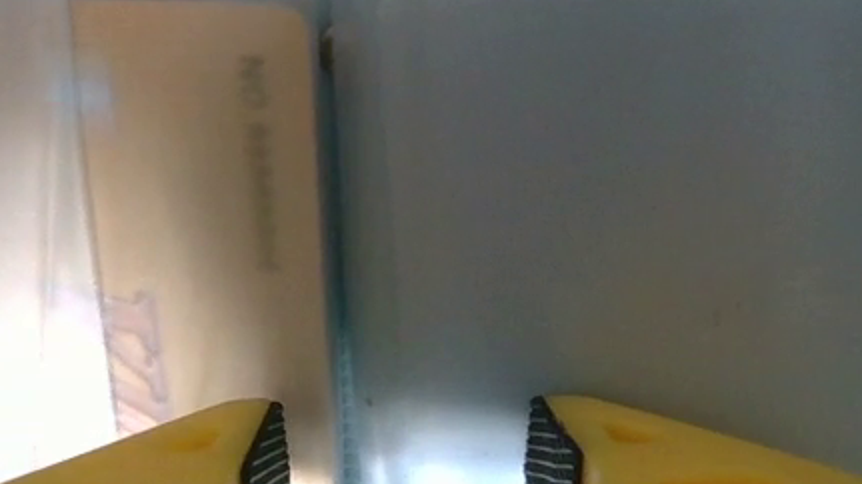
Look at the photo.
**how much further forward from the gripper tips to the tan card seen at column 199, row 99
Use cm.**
0.6 cm

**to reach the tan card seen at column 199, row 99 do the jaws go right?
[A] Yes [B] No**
[B]

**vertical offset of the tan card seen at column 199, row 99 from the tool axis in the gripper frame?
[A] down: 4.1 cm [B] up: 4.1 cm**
[B]

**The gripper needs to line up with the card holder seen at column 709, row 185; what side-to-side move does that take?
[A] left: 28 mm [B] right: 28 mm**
[B]

